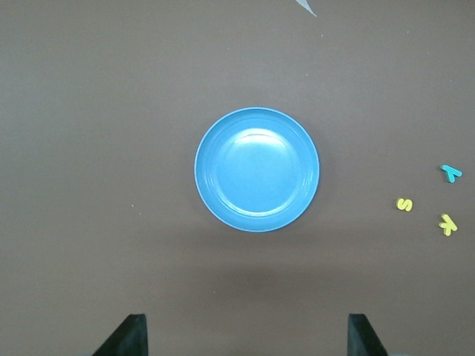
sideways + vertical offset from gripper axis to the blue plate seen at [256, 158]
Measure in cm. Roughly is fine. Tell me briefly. Go 1 cm to the left and 8 cm up.
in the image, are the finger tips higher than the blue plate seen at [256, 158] No.
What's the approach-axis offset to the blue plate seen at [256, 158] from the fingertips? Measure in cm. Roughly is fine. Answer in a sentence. The approach-axis offset between the TCP and the blue plate seen at [256, 158] is 40 cm.
